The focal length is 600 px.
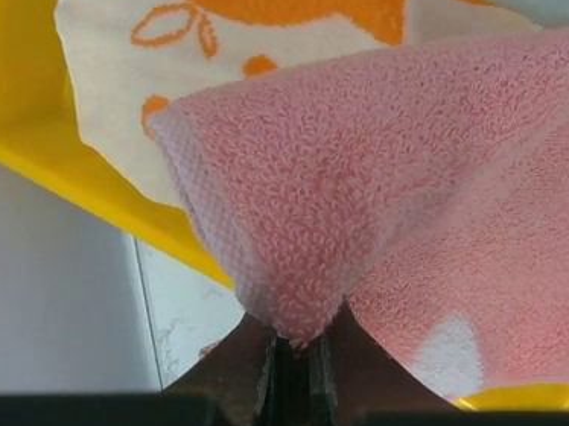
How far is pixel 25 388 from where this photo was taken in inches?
16.33

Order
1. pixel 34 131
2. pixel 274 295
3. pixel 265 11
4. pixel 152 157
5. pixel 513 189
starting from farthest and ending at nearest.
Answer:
pixel 34 131 > pixel 152 157 > pixel 265 11 > pixel 513 189 > pixel 274 295

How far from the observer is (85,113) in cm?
33.8

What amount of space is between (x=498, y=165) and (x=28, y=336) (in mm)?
366

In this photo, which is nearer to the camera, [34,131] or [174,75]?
[174,75]

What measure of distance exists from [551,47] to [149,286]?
339mm

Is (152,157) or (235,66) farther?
(152,157)

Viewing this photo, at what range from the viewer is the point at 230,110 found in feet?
0.380

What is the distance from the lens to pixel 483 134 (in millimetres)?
141

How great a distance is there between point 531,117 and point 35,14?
1.009ft

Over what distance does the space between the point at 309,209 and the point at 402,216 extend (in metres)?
0.030

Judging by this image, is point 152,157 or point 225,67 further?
point 152,157

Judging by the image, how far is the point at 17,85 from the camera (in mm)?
367

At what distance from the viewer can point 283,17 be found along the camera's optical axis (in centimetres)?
25.2

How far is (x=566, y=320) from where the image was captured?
18.0cm

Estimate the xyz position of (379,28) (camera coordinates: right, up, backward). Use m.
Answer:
(0.038, 0.073, -0.233)

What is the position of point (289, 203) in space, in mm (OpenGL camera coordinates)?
(1, 2, -111)

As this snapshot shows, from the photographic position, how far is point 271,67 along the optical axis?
26.6 centimetres

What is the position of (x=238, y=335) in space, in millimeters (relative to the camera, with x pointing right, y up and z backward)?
(-8, -20, -99)

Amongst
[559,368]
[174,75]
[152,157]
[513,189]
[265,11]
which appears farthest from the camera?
[152,157]

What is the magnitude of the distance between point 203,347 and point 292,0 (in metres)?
0.257

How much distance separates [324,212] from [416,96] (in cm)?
3.9

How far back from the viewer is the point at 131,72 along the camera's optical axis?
0.304 metres
